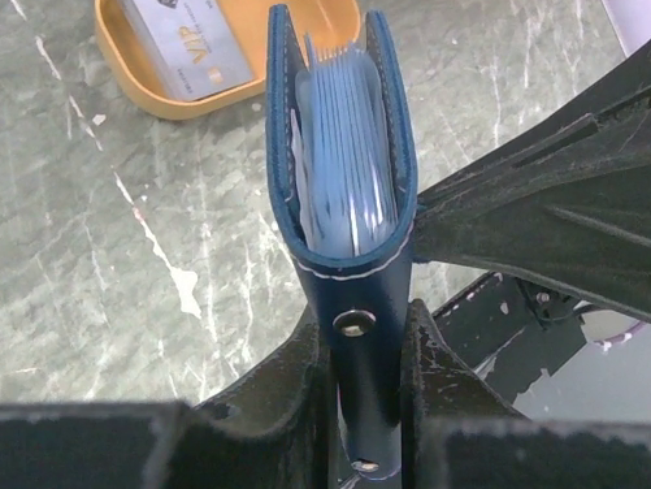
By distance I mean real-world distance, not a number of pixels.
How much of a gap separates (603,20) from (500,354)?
442 mm

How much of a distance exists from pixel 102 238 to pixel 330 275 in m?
0.345

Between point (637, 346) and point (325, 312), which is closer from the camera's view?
point (325, 312)

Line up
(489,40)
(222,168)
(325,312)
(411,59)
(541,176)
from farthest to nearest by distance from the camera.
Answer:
1. (489,40)
2. (411,59)
3. (222,168)
4. (541,176)
5. (325,312)

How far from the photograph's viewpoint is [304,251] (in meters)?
0.087

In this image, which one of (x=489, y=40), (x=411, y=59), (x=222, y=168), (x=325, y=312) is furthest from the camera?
(x=489, y=40)

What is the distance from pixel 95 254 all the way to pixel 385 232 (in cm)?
34.6

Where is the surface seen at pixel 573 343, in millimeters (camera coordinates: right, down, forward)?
(258, 104, 555)

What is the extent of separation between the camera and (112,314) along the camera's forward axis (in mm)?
396

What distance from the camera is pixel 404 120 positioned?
0.328ft

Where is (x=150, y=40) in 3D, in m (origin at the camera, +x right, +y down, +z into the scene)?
(-0.118, -0.140, 0.402)

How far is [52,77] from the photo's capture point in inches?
15.67

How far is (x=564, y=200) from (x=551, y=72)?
1.776 ft

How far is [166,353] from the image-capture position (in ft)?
1.333

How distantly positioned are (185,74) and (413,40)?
227 mm

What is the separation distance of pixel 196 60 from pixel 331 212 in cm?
35.5

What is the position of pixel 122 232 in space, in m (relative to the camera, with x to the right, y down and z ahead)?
(-0.135, -0.009, 0.404)

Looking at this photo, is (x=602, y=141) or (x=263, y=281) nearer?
(x=602, y=141)

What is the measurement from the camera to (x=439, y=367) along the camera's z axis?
9.1 cm

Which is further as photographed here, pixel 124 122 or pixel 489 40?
pixel 489 40

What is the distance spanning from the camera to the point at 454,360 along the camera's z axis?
0.094 metres

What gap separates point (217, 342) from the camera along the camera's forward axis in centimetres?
42.1

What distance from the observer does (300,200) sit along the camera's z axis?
9.5 cm
